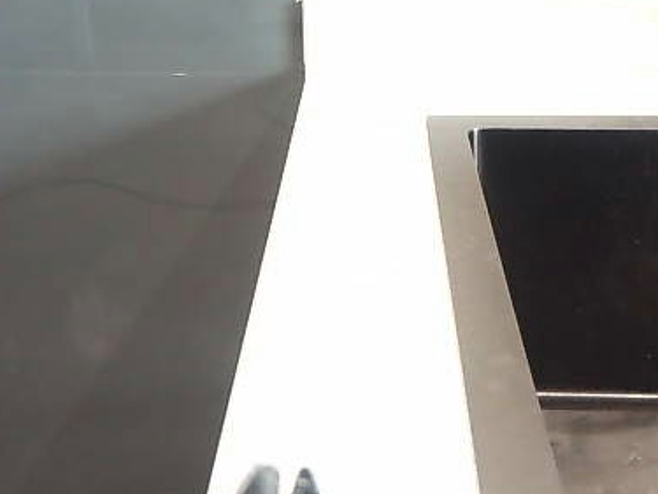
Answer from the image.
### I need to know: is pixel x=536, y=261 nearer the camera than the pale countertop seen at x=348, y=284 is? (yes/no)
No.

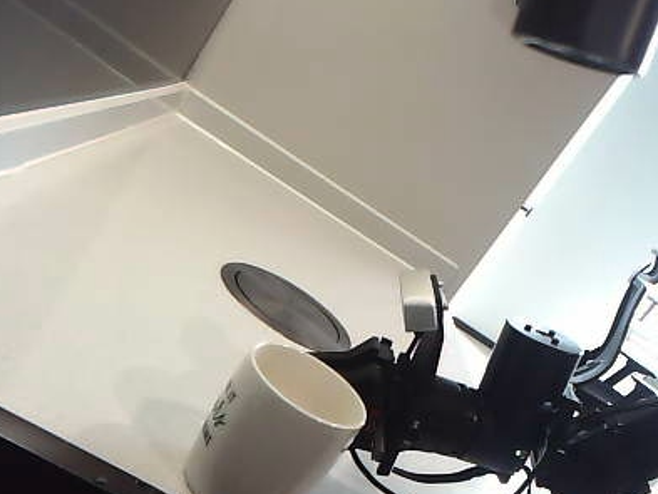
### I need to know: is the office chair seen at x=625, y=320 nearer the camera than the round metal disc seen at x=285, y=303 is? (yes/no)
No.

